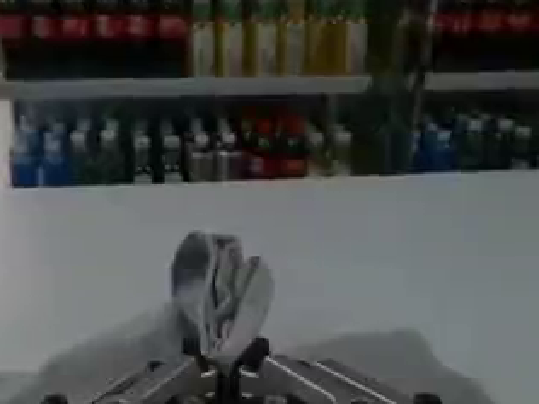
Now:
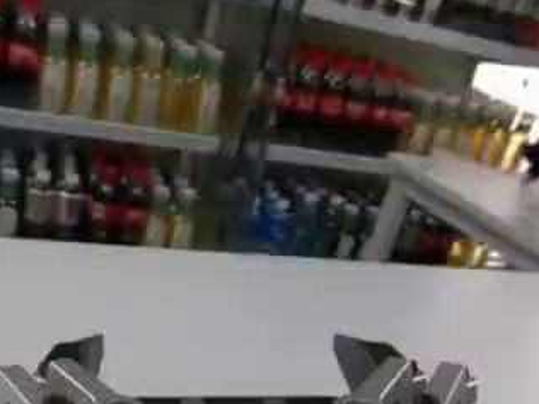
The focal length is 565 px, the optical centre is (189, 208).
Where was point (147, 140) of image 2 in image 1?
[297, 90]
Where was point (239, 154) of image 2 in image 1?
[393, 89]
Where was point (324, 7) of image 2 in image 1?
out of view
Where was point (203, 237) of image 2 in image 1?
hidden
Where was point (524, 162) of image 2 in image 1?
out of view
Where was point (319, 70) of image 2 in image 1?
out of view
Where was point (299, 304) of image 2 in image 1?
[500, 213]
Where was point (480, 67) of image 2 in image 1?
out of view
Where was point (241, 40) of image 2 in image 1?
out of view
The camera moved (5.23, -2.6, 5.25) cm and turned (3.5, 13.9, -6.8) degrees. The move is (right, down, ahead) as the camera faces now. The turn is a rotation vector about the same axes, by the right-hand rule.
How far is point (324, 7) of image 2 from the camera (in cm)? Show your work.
In image 1: out of view, so can't triangulate
Estimated depth ≈ 134.2 cm
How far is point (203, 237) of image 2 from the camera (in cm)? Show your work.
In image 1: hidden, so can't triangulate
Estimated depth ≈ 144.9 cm
